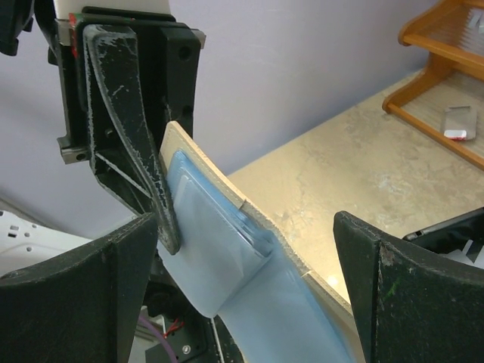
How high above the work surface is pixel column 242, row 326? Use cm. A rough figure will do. 32 centimeters.
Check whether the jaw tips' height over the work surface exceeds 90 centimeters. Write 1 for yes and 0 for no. 0.
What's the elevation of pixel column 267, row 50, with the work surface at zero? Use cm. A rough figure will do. 21 centimeters.
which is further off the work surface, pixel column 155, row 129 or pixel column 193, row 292 Pixel column 155, row 129.
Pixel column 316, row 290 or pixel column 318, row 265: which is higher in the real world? Pixel column 316, row 290.
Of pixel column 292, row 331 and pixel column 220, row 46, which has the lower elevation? Pixel column 220, row 46.
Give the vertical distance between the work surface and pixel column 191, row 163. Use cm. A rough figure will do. 40 centimeters.
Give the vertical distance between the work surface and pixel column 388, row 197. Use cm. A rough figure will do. 0 centimeters.
